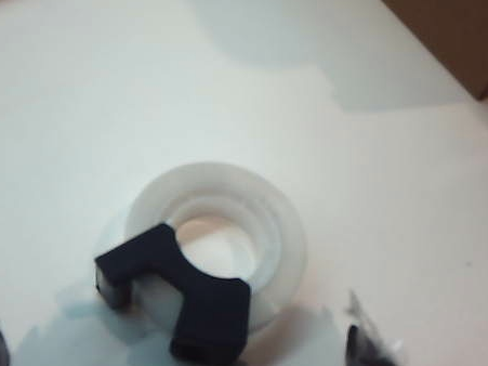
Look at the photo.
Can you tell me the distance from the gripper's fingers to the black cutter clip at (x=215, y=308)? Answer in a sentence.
The separation between the fingertips and the black cutter clip at (x=215, y=308) measures 0.022m.
